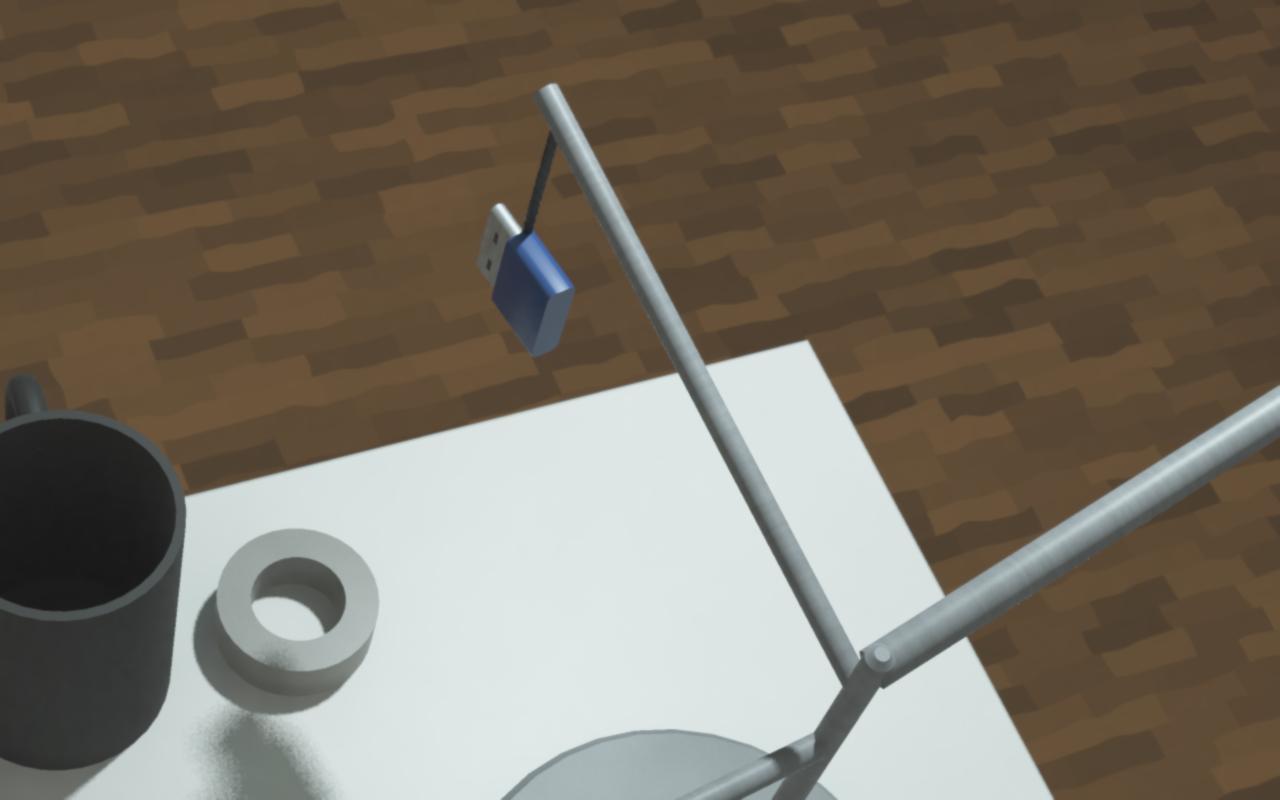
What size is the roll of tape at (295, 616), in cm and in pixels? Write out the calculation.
Actual size ≈ 5.8 cm
Edges: (284, 695), (308, 529)
Size in pixels = √((308 − 284)² + (695 − 529)²) = 168 px
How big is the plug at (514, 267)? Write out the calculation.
Actual size ≈ 3.7 cm
Edges: (486, 228), (560, 332)
Size in pixels = √((560 − 486)² + (332 − 228)²) = 128 px
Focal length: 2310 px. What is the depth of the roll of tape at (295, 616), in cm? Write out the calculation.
Depth = focal length × actual size ÷ size in pixels = 2310 × 5.8 ÷ 168 = 79.8 cm
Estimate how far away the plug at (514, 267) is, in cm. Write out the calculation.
Depth = focal length × actual size ÷ size in pixels = 2310 × 3.7 ÷ 128 = 66.8 cm
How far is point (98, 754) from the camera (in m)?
0.75
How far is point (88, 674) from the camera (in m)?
0.70
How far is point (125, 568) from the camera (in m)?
0.77
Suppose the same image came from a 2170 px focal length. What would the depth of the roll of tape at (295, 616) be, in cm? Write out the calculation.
Depth = focal length × actual size ÷ size in pixels = 2170 × 5.8 ÷ 168 = 74.9 cm
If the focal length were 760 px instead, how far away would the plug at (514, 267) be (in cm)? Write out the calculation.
Depth = focal length × actual size ÷ size in pixels = 760 × 3.7 ÷ 128 = 22.0 cm
